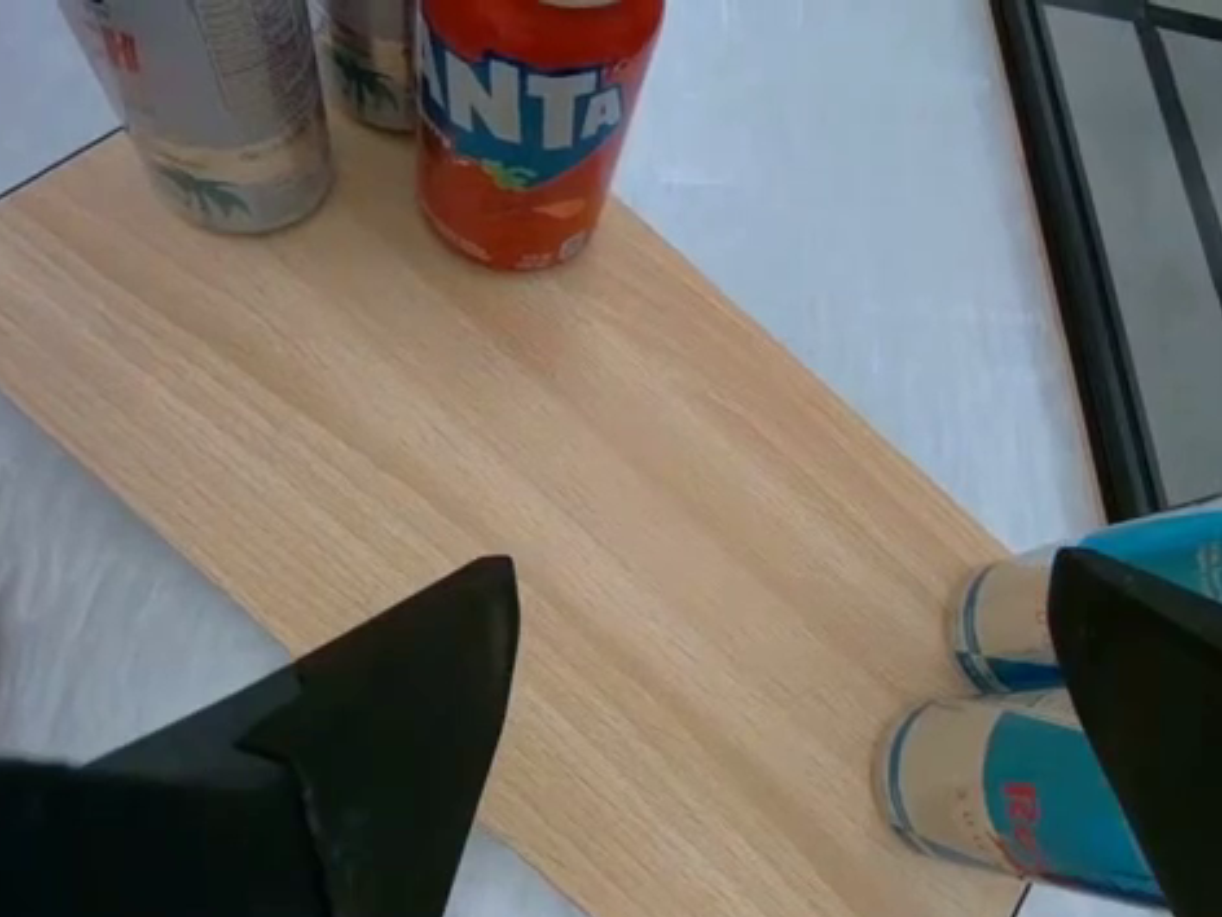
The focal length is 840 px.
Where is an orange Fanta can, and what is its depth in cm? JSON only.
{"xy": [529, 63], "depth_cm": 21.0}
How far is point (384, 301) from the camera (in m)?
0.292
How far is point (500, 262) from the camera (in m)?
0.296
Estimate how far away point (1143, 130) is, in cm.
181.0
